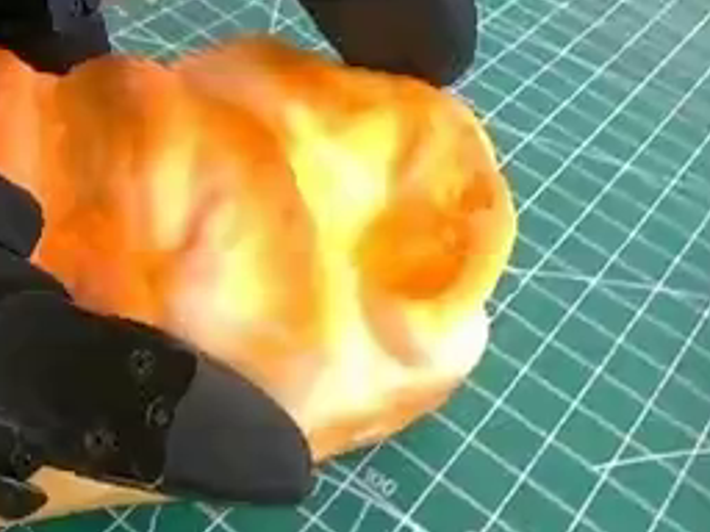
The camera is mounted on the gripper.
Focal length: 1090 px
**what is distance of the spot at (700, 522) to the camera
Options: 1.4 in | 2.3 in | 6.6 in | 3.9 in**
6.6 in

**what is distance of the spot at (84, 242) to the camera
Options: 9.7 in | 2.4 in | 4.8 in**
4.8 in

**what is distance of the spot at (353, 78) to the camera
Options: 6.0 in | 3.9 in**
6.0 in

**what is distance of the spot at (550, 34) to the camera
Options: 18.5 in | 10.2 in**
10.2 in

